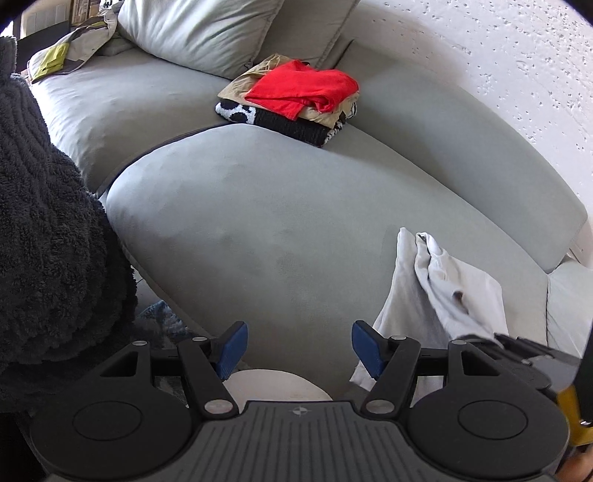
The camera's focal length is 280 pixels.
Where along the depth axis is the pillow at <200, 33>, counting from the camera, in metres? Roughly is fine. Tell me briefly.
=> Depth: 0.54 m.
Pixel <384, 45> and pixel <406, 287>: which of them is farther from the lens? Tell me briefly.
=> That would be pixel <384, 45>.
distance from camera to pixel <147, 204>, in metres? Roughly is fine. Tell me briefly.
=> Depth: 0.29 m.
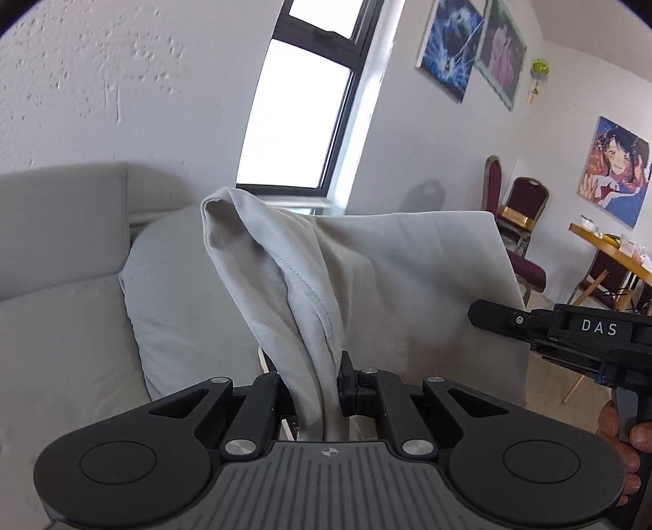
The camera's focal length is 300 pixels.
Where along the depth axis is pixel <577, 257>, counting from the camera, in metres? Roughly is fine. Tell me briefly.
=> Depth: 2.14 m.
Pixel <478, 181> and pixel <544, 387>: which of them is farther from the lens? Tell me briefly.
=> That would be pixel <478, 181>.
distance from camera to pixel <411, 486>, in metres? Roughly is fine. Tell me briefly.
=> Depth: 0.05 m.
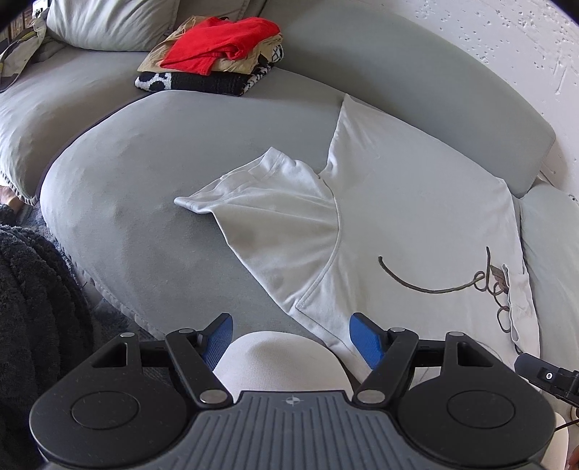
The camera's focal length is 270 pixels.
Where along the depth axis is the sofa at <152, 152>, counting from the camera, in metres? Roughly is fine. Tell me briefly.
=> Depth: 0.28 m.
The shirt at <416, 217> and pixel <171, 303>: which of them is farther from the lens? Tell me briefly.
=> That would be the shirt at <416, 217>.
distance from camera to pixel <253, 250>, in metres? Roughly is fine. Tell me briefly.
=> Depth: 0.23 m.
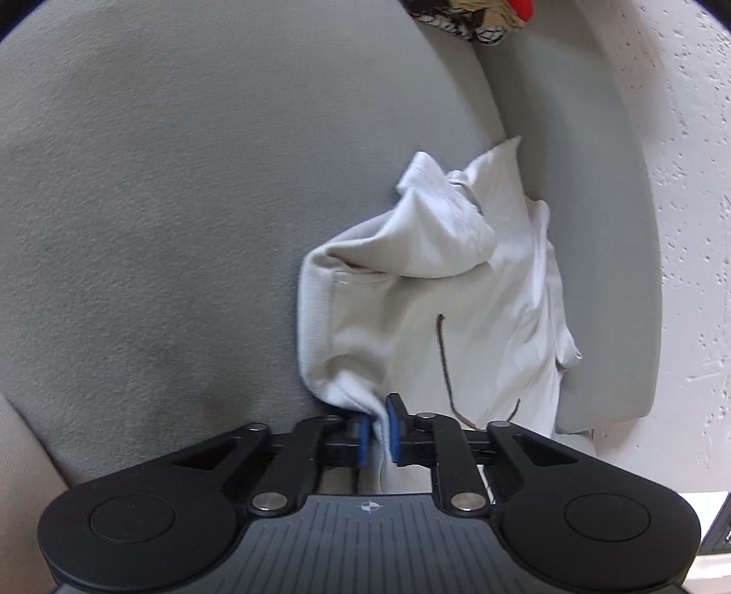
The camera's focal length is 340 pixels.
Where along the depth axis is the grey sofa cushion at <182, 205>, counting from the camera, in metres? Roughly is fine. Tell me briefly.
=> Depth: 0.09 m.
Pixel <625, 416> and pixel <262, 211>: which of them is farther from the lens? Tell me briefly.
=> That would be pixel <625, 416>.
distance from camera to pixel <545, 172>, in metres? Roughly is fine. Tell me briefly.
=> Depth: 0.46 m.
